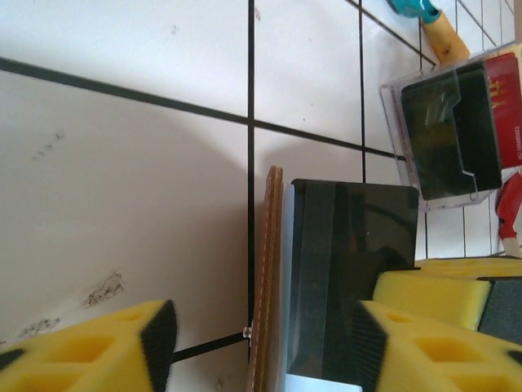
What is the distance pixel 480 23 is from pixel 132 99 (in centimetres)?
49.1

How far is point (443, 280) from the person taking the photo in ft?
0.372

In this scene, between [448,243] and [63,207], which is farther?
[448,243]

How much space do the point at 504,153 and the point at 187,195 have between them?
0.854 ft

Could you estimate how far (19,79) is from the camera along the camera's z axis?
0.096 m

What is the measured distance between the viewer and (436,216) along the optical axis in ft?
0.977

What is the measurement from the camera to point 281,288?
0.149 metres

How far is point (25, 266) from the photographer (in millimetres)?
96

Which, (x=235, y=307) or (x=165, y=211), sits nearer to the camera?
(x=165, y=211)

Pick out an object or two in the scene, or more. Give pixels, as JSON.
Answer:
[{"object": "clear box", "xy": [444, 134]}]

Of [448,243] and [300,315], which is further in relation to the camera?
[448,243]

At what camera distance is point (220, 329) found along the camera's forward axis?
14.0 centimetres

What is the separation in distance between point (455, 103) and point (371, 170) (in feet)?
0.253

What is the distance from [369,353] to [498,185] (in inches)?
8.41

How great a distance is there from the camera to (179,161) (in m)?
0.130

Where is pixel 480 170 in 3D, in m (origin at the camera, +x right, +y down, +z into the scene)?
(0.162, -0.020, 0.234)

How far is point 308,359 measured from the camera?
5.46 inches

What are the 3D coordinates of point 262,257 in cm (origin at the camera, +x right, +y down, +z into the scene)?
(0.1, 2.8, 15.4)
